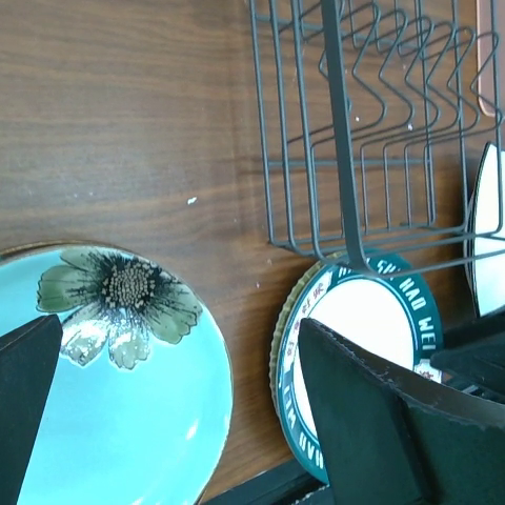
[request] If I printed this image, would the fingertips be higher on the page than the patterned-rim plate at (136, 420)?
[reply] Yep
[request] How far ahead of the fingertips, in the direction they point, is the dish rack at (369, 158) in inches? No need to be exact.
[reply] 10in
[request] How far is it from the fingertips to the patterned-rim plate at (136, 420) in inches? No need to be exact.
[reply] 5in
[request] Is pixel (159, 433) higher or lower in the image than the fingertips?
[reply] Lower
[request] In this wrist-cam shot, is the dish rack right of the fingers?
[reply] Yep
